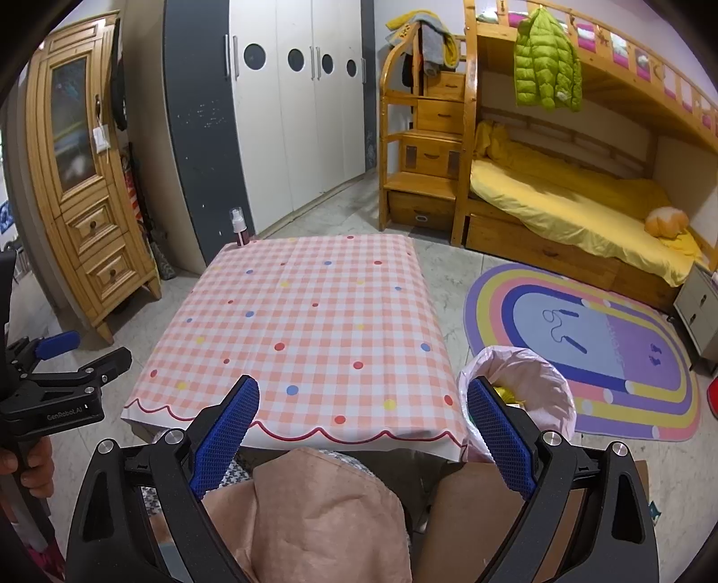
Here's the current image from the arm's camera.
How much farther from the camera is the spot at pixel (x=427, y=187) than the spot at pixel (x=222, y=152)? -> 0.368 m.
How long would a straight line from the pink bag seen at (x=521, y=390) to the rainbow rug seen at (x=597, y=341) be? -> 0.701 m.
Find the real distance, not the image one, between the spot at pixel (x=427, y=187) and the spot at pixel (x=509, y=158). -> 0.968 m.
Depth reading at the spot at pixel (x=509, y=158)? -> 1.723 m.
